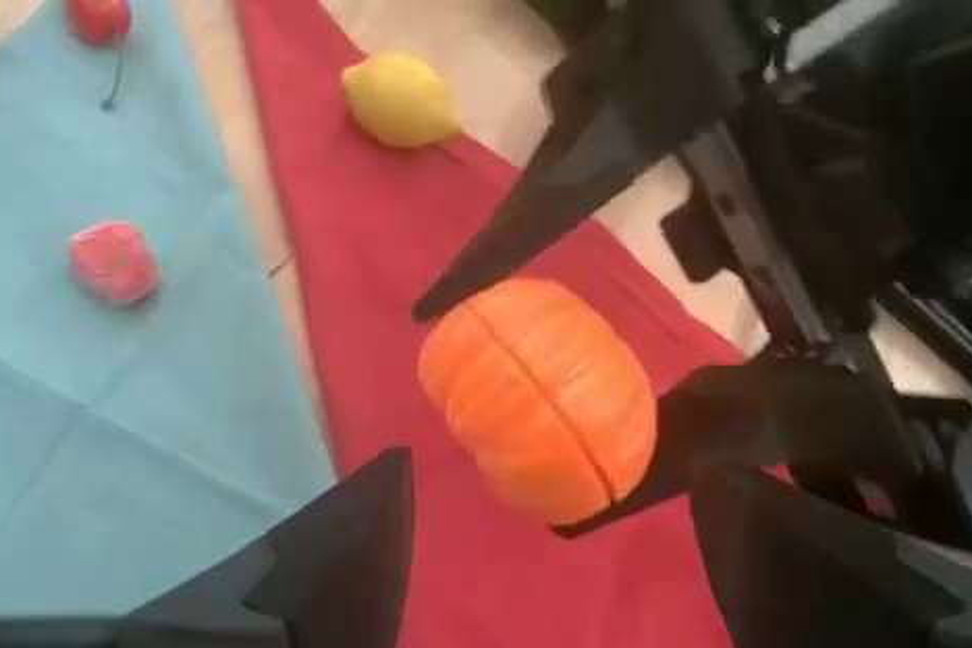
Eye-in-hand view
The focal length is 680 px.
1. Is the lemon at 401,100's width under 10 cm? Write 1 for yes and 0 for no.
1
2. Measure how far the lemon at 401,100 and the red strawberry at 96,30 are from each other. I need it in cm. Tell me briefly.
approx 13 cm
